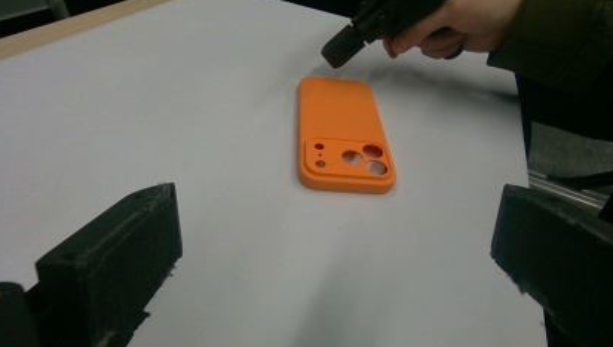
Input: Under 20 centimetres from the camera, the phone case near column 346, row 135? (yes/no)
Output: no
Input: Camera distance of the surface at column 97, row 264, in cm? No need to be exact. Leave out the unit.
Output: 6
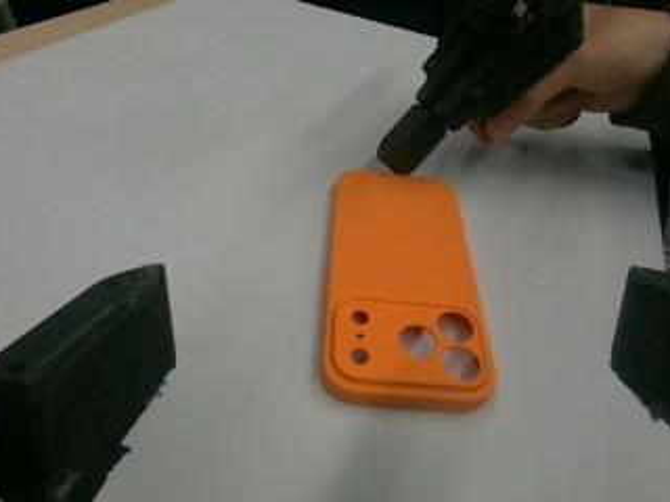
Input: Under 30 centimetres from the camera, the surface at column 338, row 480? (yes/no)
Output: yes
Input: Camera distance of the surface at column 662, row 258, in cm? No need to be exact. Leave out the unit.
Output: 27
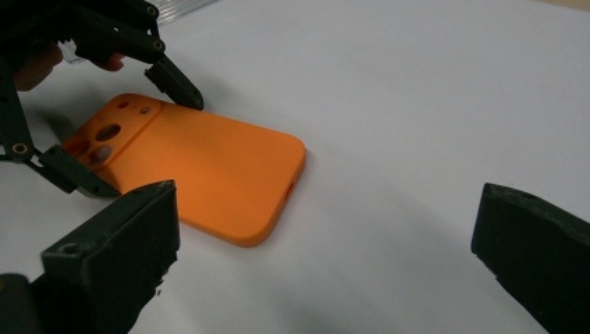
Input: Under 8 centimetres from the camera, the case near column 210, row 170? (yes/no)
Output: no
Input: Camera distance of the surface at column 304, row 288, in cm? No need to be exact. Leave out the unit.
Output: 14
